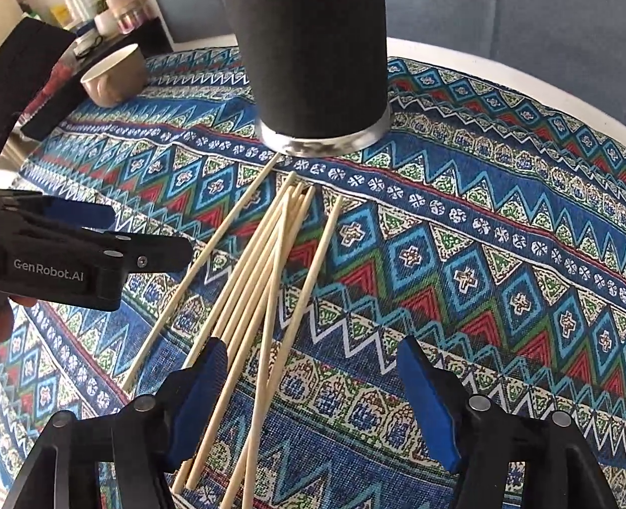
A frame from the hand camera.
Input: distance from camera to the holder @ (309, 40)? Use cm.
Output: 14.8
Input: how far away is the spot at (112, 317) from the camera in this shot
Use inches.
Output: 6.8
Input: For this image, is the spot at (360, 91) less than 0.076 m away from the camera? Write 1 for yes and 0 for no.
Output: 0
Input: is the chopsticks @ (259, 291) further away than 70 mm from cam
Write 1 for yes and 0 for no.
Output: 1
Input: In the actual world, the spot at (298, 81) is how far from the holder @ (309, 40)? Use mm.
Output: 30
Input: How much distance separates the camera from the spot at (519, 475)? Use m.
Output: 0.097
